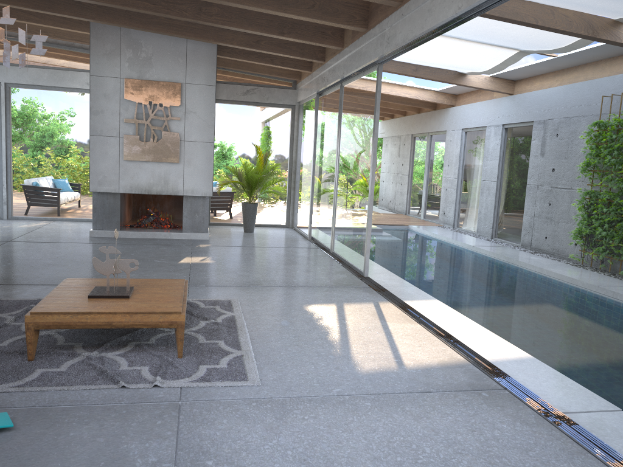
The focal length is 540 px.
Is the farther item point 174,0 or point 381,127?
point 381,127

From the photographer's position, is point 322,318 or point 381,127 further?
point 381,127

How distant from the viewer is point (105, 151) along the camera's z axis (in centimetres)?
907

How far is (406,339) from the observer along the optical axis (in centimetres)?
461

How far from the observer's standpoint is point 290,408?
320 centimetres

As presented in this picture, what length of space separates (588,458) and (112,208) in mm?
8306

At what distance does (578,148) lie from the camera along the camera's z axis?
9180mm

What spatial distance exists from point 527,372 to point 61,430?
10.3 feet

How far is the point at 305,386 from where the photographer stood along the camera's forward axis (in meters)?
3.53

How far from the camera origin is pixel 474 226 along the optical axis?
1270 centimetres

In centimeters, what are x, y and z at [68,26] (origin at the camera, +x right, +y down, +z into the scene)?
(-411, -350, 912)

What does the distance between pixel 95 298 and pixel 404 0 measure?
414 centimetres

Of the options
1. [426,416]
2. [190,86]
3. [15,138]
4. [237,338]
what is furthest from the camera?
[15,138]

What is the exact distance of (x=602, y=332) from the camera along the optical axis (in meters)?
5.35

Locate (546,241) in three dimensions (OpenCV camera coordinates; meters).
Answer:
(4.33, 0.15, 9.96)

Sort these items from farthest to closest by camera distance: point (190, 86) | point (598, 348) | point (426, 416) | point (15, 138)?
point (15, 138)
point (190, 86)
point (598, 348)
point (426, 416)

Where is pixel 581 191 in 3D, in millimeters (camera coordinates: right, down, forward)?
(4392, -688, 8783)

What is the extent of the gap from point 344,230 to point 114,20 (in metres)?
4.77

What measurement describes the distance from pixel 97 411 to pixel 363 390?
162cm

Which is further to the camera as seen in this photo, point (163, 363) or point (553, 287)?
point (553, 287)

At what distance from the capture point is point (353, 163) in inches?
307

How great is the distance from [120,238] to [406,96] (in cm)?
793

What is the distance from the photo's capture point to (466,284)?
288 inches
